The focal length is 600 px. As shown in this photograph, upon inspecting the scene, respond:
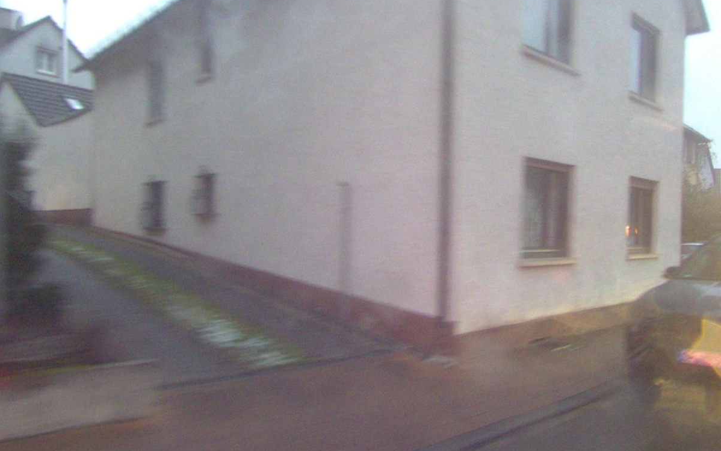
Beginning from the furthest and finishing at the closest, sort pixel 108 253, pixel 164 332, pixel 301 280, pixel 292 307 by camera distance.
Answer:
pixel 108 253 → pixel 301 280 → pixel 292 307 → pixel 164 332

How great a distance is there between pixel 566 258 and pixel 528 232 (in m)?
0.68

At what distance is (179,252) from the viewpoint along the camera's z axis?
41.2 ft

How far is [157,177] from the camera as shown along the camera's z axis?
529 inches

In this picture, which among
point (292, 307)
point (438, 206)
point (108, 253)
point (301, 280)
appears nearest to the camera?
point (438, 206)

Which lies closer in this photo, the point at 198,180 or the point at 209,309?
the point at 209,309

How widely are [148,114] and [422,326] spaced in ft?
31.3

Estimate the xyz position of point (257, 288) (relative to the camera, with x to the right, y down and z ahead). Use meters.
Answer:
(-1.67, 0.98, 9.48)

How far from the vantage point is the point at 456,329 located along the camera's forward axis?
700 cm

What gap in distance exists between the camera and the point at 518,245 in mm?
7914

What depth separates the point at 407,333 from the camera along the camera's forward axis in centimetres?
756

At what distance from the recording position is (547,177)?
884 centimetres

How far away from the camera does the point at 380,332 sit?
24.6 feet

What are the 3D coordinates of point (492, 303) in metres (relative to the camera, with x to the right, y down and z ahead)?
(1.60, 0.92, 7.44)

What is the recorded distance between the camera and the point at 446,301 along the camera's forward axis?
23.1 feet

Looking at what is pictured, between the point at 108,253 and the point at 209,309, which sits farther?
the point at 108,253

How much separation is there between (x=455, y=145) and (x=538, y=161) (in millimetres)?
1951

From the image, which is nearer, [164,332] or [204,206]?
[164,332]

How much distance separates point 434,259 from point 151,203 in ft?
29.1

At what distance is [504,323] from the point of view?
769cm

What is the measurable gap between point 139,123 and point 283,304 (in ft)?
26.0

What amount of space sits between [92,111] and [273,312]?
11578 millimetres

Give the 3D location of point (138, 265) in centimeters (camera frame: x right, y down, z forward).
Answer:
(-392, 68, 1025)
